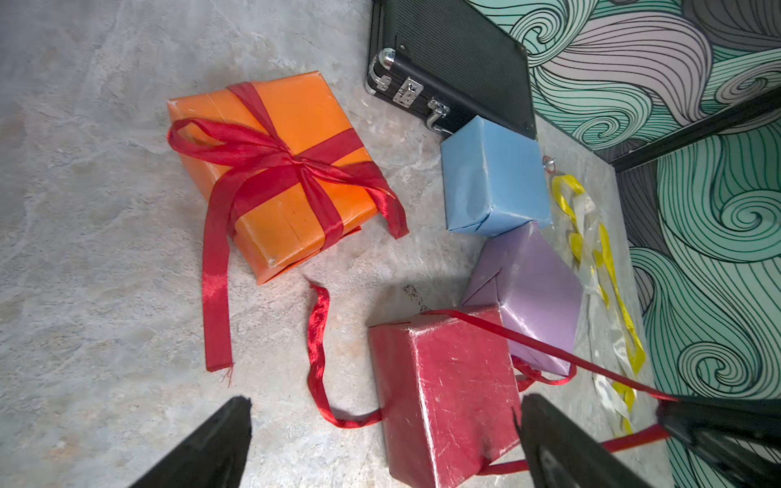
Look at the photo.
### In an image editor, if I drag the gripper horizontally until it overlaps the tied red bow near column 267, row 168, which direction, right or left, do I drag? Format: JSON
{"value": "left"}

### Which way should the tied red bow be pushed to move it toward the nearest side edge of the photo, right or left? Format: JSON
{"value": "left"}

